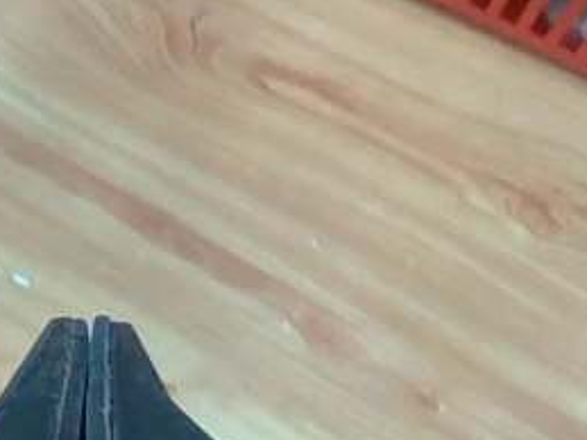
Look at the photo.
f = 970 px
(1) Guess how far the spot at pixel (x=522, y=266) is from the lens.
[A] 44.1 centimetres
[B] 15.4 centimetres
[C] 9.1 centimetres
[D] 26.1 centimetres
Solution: [A]
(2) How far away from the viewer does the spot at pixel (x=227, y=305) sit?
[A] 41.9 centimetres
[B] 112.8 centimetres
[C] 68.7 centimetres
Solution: [A]
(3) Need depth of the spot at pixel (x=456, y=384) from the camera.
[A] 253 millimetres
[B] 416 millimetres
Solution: [B]
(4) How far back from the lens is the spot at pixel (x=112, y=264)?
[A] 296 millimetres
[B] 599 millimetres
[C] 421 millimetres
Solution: [C]
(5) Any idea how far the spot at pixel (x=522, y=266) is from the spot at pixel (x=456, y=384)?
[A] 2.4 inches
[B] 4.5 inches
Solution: [A]
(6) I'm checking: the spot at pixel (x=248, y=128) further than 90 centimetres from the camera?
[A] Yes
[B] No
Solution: [B]
